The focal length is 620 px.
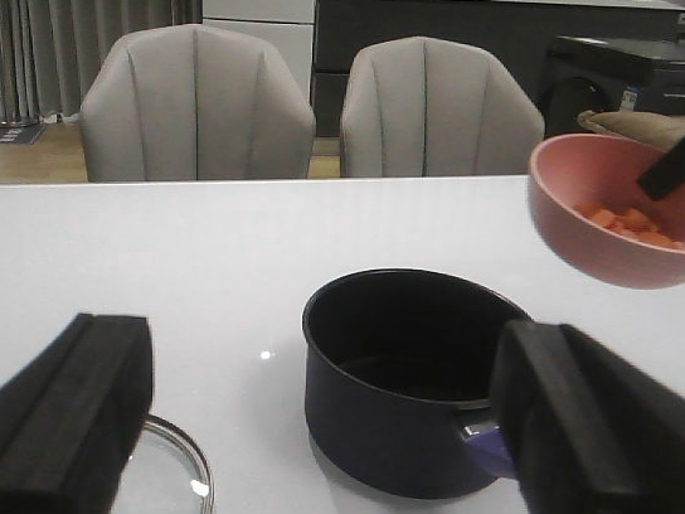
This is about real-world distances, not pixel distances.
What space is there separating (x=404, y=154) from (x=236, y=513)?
1149 millimetres

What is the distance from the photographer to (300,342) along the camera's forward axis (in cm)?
56.8

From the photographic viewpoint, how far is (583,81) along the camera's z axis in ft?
7.241

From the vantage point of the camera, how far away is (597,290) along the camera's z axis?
0.701 m

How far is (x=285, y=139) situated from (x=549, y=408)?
1274mm

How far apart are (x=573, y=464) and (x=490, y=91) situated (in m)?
1.440

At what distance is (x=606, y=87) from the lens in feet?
6.900

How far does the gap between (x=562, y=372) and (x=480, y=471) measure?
337 millimetres

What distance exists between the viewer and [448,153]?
1473mm

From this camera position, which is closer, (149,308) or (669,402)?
(669,402)

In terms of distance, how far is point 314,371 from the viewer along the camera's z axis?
16.54 inches

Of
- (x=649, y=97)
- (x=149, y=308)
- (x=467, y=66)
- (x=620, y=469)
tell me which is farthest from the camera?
(x=649, y=97)

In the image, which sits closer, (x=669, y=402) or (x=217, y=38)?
(x=669, y=402)

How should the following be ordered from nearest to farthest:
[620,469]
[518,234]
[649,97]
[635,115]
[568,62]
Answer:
[620,469] < [518,234] < [635,115] < [649,97] < [568,62]

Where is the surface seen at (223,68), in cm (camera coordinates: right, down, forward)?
(-26.4, -41.7, 134.0)

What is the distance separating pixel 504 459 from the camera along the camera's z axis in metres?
0.332

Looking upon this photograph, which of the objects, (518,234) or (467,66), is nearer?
(518,234)

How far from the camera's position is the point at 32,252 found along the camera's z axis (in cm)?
68.3

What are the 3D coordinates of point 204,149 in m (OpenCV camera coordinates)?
(-0.313, -0.244, 1.380)

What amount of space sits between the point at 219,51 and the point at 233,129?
0.174 metres

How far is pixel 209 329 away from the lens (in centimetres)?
57.5

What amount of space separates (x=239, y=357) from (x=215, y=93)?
944 millimetres

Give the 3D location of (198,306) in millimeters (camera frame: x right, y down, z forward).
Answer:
(-142, 49, 610)
